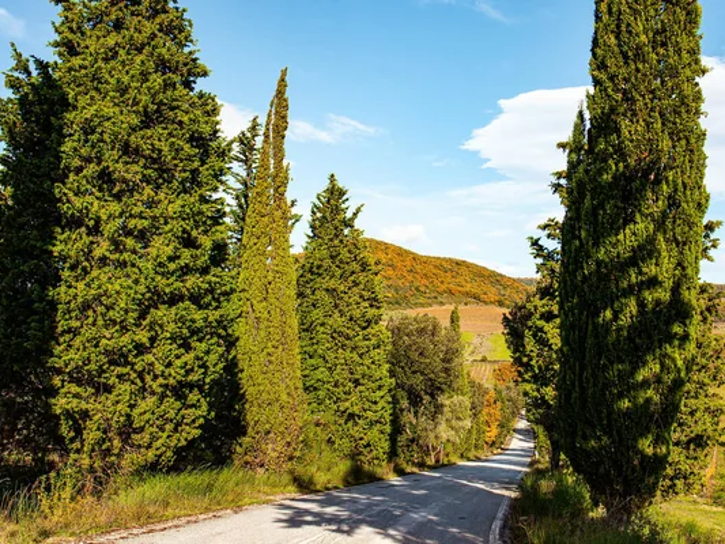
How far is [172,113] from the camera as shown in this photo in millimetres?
11646

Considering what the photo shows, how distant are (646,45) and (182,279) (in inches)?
418

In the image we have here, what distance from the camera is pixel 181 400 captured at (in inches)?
427

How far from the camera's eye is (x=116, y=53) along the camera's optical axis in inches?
426

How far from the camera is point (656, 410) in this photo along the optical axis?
7892 millimetres

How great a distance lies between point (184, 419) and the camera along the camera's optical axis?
1054 centimetres

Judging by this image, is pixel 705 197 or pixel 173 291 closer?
pixel 705 197

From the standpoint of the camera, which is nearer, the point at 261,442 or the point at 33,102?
the point at 33,102

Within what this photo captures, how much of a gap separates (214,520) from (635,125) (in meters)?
9.90

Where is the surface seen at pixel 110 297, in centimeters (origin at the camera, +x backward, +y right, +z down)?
(-929, -473, 47)

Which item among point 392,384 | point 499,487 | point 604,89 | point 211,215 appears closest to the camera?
point 604,89

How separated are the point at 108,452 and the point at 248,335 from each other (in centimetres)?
606

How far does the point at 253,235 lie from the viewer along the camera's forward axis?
1559cm

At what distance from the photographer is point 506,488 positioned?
1865cm

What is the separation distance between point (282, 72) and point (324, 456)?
1480 cm

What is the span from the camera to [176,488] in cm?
917

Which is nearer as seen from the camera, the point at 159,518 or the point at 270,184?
the point at 159,518

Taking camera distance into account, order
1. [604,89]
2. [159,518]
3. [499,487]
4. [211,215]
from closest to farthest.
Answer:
[159,518], [604,89], [211,215], [499,487]

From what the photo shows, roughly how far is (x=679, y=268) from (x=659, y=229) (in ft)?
2.42

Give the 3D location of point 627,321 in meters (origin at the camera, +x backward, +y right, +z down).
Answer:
(-8.22, 4.45, 0.84)

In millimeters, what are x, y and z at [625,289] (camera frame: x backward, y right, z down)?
(-8356, 4483, 292)

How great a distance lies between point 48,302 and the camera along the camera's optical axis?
30.8 feet

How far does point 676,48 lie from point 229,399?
1461cm
